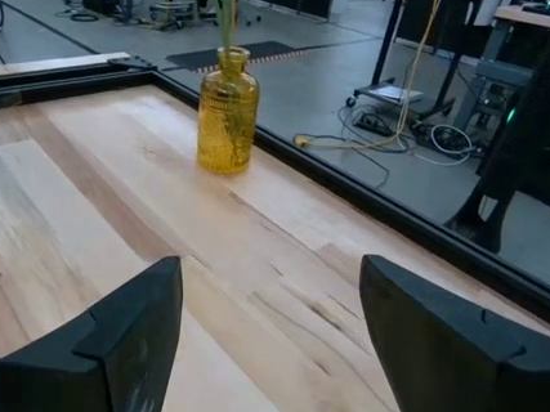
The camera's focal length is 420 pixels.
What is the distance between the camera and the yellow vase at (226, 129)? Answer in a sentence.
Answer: The range from the camera to the yellow vase at (226, 129) is 1.5 feet.
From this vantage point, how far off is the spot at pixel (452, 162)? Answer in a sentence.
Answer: Measured from the camera, the spot at pixel (452, 162) is 8.6 feet away.
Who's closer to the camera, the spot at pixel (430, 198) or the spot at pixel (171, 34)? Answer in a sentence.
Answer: Looking at the spot at pixel (430, 198) and the spot at pixel (171, 34), what sits nearer the lens is the spot at pixel (430, 198).
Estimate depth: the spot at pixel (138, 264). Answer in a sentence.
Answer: The spot at pixel (138, 264) appears at a camera distance of 1.1 feet.
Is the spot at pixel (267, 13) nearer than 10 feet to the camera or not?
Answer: no
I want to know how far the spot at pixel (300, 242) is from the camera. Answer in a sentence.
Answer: Along the camera's viewing axis, the spot at pixel (300, 242) is 1.3 feet out.
